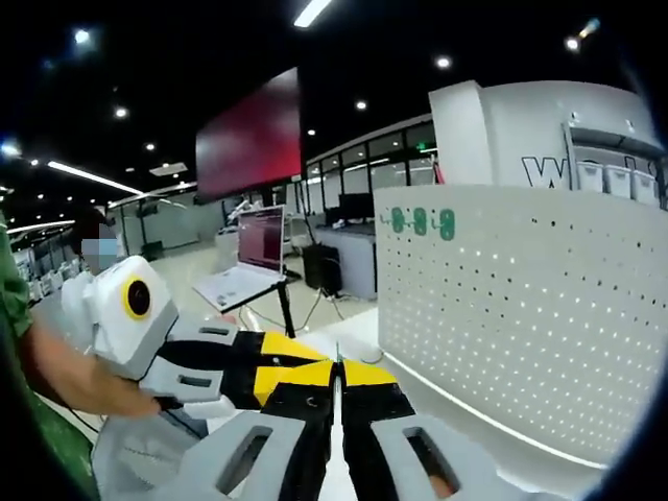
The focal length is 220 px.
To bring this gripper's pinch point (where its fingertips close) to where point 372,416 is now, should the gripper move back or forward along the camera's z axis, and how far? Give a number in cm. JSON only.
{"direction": "back", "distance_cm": 7.0}

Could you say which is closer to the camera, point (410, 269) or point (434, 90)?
point (410, 269)

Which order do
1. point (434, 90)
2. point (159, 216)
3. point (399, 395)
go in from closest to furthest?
point (399, 395)
point (434, 90)
point (159, 216)

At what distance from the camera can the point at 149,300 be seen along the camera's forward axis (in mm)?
107

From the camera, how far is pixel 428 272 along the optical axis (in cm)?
33.5

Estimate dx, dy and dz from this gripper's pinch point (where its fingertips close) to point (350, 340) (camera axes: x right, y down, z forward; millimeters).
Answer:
(21, 161, 424)

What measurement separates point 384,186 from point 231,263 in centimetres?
336.0

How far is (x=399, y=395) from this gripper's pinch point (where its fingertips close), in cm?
6.0

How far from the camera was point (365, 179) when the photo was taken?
14.895 ft

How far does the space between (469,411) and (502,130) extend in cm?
278.0

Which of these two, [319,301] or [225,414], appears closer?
[225,414]

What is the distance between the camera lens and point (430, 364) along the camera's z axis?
35.7 centimetres

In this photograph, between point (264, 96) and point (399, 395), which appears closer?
point (399, 395)

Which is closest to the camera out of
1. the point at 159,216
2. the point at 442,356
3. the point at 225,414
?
the point at 225,414

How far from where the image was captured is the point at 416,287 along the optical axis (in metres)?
0.363

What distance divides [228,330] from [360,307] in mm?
2285

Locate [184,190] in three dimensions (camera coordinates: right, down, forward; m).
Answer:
(-4.153, -1.841, 4.711)

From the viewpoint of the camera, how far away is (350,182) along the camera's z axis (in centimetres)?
493.8

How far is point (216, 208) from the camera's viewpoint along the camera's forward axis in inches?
207.80

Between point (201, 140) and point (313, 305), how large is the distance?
2117mm

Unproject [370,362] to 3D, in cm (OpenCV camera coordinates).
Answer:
(7.3, 23.8, 46.1)

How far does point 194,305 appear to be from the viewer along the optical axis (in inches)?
105.67

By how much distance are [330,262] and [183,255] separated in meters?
4.782

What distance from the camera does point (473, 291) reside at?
26.5 cm

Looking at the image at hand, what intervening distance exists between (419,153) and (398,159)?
1.625ft

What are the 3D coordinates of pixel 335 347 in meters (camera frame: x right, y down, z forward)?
(-0.006, 0.226, 0.533)

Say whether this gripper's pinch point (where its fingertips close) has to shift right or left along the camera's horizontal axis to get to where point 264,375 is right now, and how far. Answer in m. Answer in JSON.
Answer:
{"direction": "left", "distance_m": 0.054}
